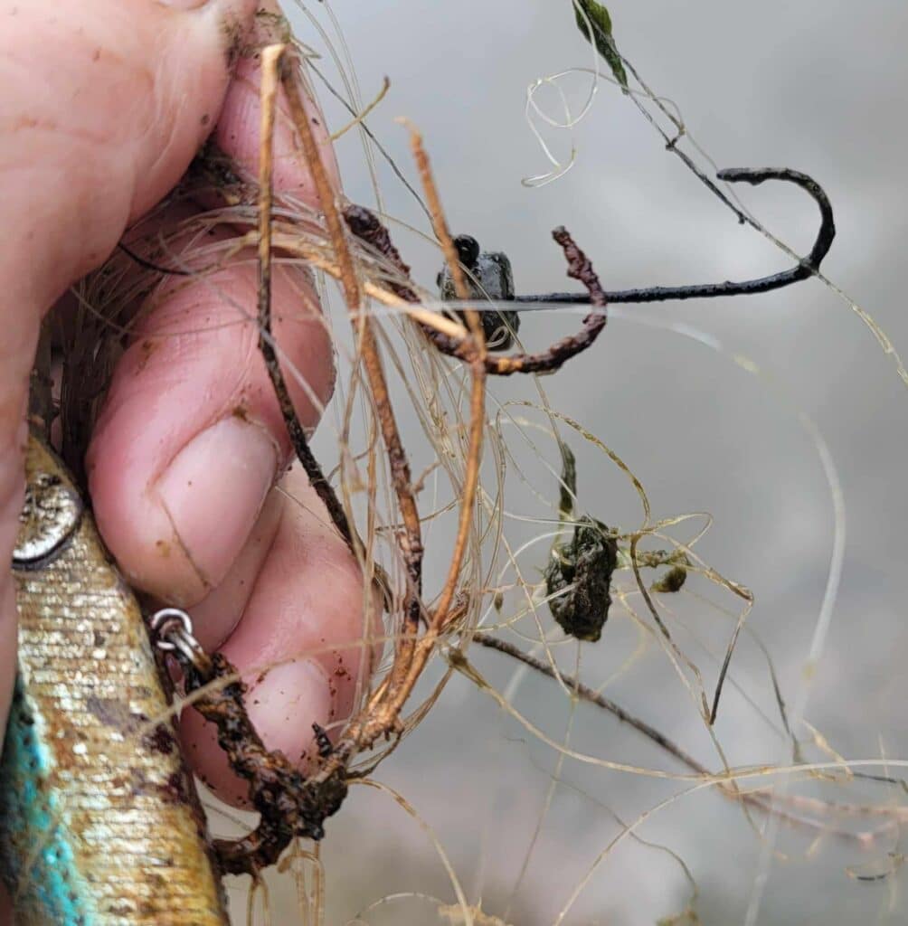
Input: Any idea how wide the fishing hook located at <727, 287> is (cm)?
Output: 0.9
Input: Could you tell me how far apart the metal split ring located at <175, 634> and the fishing hook located at <727, 287> really are (cm)?
Output: 5.1
